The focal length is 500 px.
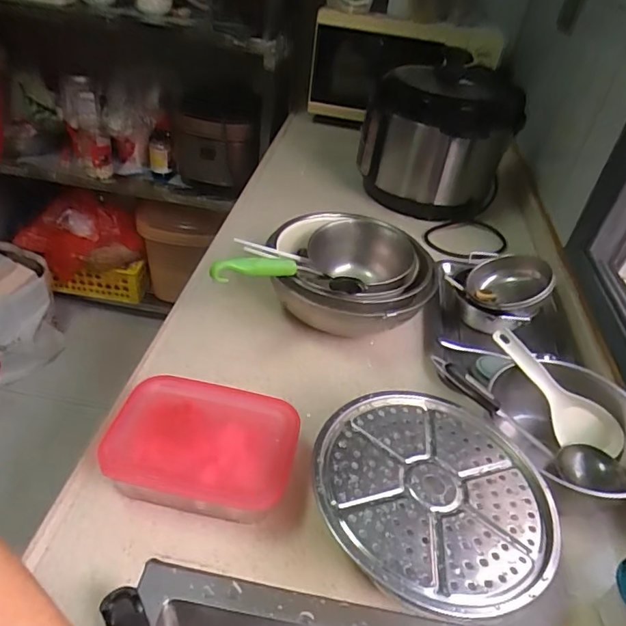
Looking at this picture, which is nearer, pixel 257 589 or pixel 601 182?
pixel 257 589

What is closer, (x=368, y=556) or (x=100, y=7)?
(x=368, y=556)

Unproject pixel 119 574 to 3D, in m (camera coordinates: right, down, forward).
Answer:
(-0.169, 0.228, 0.439)

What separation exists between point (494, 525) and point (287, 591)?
188 millimetres

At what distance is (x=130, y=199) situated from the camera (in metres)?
1.387

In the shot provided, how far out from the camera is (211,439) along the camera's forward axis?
1.638 feet

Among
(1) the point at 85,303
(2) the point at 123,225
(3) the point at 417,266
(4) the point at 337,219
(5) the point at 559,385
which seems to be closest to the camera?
(5) the point at 559,385

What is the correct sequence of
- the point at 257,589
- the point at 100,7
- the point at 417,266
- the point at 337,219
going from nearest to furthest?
the point at 257,589, the point at 417,266, the point at 337,219, the point at 100,7

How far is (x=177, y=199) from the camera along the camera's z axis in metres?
1.417

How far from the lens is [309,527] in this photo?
1.596 ft

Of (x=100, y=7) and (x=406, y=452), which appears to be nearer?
(x=406, y=452)

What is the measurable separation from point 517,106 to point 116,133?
3.195ft

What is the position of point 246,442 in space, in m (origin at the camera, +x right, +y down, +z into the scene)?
(-0.065, 0.127, 0.494)

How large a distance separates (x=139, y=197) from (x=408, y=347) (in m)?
0.996

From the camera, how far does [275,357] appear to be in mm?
662

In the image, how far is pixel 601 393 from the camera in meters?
0.575

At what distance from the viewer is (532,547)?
0.405m

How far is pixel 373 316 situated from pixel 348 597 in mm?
307

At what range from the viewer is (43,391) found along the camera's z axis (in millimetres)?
1513

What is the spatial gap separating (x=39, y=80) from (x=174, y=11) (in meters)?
0.410

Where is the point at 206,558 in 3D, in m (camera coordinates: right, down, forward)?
(-0.095, 0.221, 0.453)

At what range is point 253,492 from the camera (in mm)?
448

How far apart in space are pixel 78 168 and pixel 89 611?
4.149 ft
